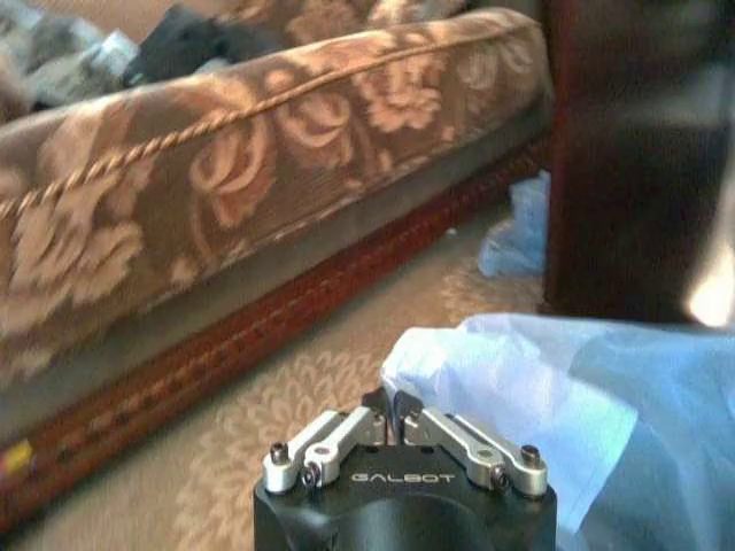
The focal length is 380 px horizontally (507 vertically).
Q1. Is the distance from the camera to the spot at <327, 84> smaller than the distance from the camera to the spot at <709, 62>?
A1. no

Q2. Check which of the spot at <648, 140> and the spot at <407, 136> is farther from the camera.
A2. Farther: the spot at <407, 136>

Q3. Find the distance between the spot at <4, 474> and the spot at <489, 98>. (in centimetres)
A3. It's about 103.1 centimeters.

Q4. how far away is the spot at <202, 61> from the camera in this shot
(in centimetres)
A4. That's 94.6 centimeters.

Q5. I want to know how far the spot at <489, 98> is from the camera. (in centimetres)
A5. It's roughly 89.4 centimeters from the lens.

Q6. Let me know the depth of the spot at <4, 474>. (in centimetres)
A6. 52.2 centimeters.

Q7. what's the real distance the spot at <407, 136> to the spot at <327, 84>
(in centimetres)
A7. About 18.3 centimeters apart.

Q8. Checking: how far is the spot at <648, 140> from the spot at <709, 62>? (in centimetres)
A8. That's roughly 8.9 centimeters.

